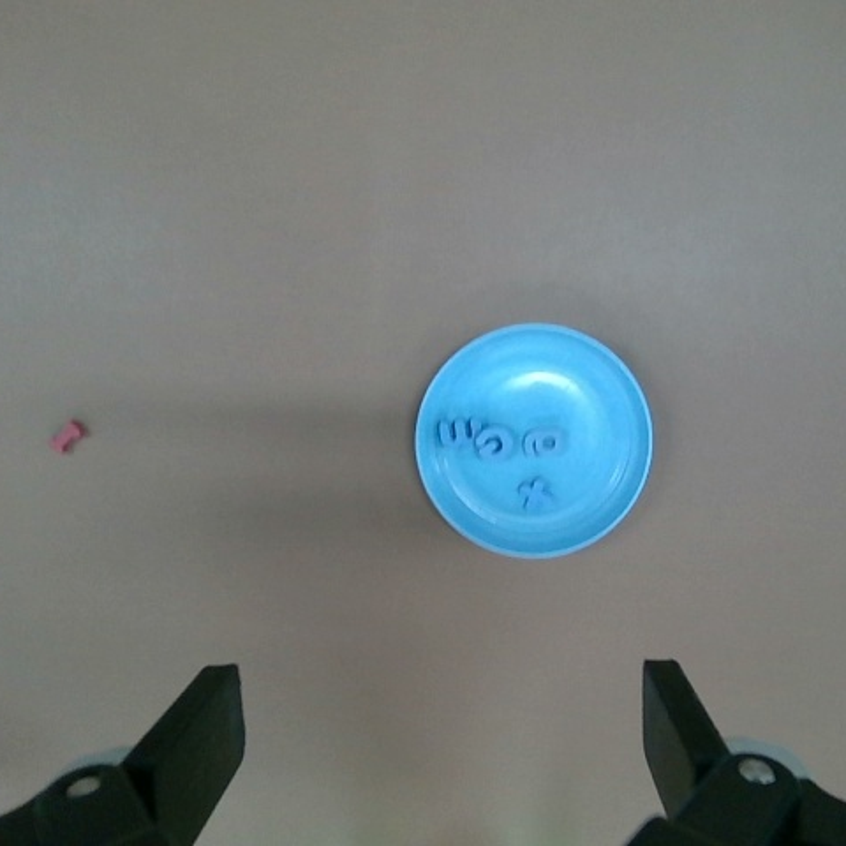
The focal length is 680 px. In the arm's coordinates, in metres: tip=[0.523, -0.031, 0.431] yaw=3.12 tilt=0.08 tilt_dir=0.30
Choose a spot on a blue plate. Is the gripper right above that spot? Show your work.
Blue plate: pixel (536, 418)
Where the gripper would land: (507, 424)
Gap right in the image: about 0.025 m
Gap up in the image: about 0.006 m
Image right, in the arm's axes = (cos(yaw), sin(yaw)) = (cos(3.12), sin(3.12)) = (-1.000, 0.022)
Image up, in the arm's axes = (-sin(yaw), cos(yaw)) = (-0.022, -1.000)
Move = gap right * image right + gap up * image up = 0.025 * (-1.000, 0.022) + 0.006 * (-0.022, -1.000) = (-0.025, -0.005) m
New position = tip + move = (0.523, -0.031) + (-0.025, -0.005) = (0.498, -0.036) m
Distance to move = sqrt((-0.025)^2 + (-0.005)^2) = 0.025 m
Lined up (within 0.02 m)? 0.025 >= 0.02, so no
